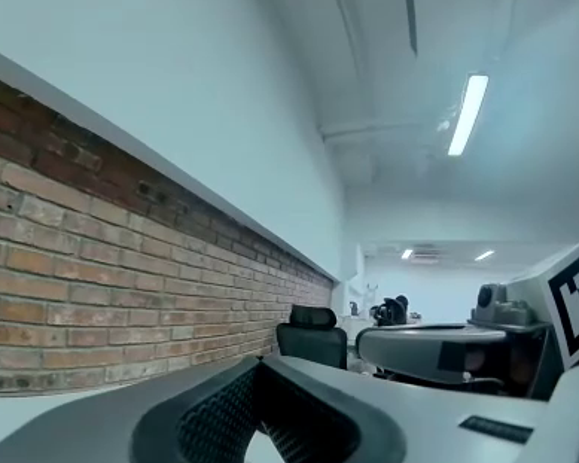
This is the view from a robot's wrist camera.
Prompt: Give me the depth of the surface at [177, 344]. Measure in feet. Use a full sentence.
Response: The estimated depth of the surface at [177, 344] from the camera is 2.3 feet.

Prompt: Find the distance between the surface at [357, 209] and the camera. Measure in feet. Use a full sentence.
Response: Measured from the camera, the surface at [357, 209] is 11.7 feet away.

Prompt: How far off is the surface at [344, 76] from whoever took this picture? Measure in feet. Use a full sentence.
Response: Along the camera's viewing axis, the surface at [344, 76] is 6.4 feet out.

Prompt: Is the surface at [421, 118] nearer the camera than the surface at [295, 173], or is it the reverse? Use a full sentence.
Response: Of the two, the surface at [421, 118] and the surface at [295, 173], the one nearest the camera is the surface at [295, 173].

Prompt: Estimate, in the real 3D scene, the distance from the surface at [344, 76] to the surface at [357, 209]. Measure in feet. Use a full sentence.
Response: A string stretched from the surface at [344, 76] to the surface at [357, 209] would measure 6.7 feet.

